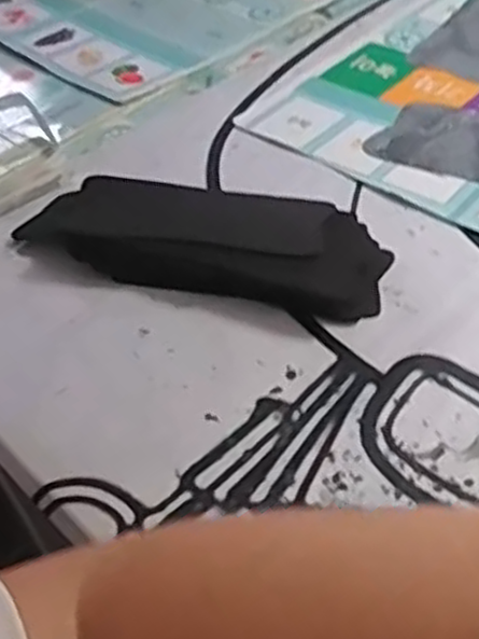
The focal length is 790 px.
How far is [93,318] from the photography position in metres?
0.560

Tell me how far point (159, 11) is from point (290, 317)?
0.574m

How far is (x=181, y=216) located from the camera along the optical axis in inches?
22.88

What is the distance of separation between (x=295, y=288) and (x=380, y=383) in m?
0.093

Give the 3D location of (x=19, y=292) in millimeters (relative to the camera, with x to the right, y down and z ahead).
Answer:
(-162, -20, 599)

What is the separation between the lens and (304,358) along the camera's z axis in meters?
0.500

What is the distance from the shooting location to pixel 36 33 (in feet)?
3.185

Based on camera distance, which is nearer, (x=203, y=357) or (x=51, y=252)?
(x=203, y=357)

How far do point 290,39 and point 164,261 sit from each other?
0.364m

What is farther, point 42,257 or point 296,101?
point 296,101

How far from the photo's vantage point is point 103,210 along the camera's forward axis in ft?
1.987

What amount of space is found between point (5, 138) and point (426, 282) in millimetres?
486

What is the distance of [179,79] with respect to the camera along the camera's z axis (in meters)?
0.796

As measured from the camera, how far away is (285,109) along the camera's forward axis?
2.363ft

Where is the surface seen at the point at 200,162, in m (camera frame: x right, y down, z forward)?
(-0.033, -0.133, 0.670)

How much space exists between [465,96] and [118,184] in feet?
1.039

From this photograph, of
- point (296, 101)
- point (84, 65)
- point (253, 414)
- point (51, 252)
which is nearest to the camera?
point (253, 414)

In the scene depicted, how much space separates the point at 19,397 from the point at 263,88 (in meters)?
0.397

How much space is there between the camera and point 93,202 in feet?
2.028

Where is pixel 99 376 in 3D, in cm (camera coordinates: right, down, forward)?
(-8.9, 3.6, 51.4)

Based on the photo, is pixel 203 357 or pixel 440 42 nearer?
pixel 203 357

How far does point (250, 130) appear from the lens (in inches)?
27.79

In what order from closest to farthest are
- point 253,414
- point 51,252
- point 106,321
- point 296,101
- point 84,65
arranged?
point 253,414, point 106,321, point 51,252, point 296,101, point 84,65
